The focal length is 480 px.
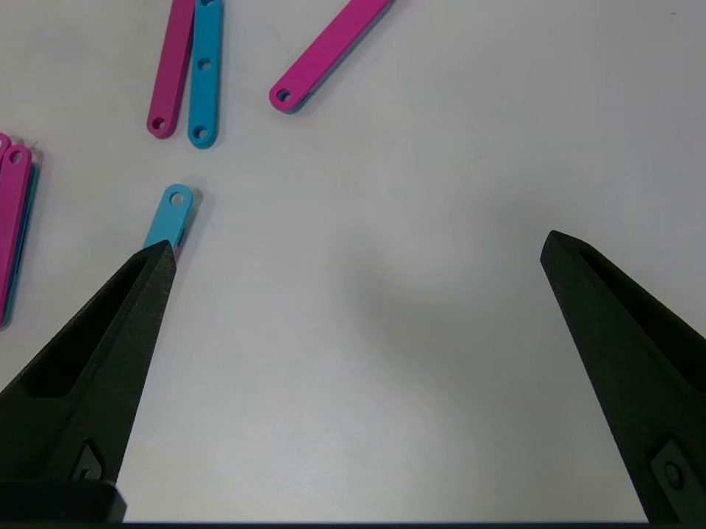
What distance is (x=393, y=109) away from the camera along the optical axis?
309 mm

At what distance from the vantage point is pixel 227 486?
266 mm

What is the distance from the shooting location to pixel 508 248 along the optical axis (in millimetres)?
283

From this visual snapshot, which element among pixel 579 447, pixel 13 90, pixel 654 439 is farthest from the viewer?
pixel 13 90

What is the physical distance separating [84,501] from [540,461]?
0.249 m

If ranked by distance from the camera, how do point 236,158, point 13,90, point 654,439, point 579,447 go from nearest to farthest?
1. point 654,439
2. point 579,447
3. point 236,158
4. point 13,90

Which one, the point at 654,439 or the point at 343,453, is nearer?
the point at 654,439

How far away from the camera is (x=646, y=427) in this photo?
88 mm

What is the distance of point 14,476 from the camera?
6.1 centimetres

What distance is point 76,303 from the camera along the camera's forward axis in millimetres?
298

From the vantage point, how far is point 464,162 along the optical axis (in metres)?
0.297

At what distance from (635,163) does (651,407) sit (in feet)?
0.810

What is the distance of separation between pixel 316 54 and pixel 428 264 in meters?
0.152

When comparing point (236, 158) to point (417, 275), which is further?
point (236, 158)

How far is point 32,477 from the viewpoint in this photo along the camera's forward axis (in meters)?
0.061

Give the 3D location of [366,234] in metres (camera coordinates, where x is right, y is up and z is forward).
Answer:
(0.008, 0.018, 0.292)

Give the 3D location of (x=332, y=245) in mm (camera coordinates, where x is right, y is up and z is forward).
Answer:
(-13, 12, 292)

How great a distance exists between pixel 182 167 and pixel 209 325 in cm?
10.9

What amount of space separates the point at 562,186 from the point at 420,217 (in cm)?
8.4

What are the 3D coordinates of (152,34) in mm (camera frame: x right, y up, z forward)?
(-145, 166, 337)

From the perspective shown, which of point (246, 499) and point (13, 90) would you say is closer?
point (246, 499)

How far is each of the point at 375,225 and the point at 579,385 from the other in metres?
0.143

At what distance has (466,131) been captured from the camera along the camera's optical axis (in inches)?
11.87
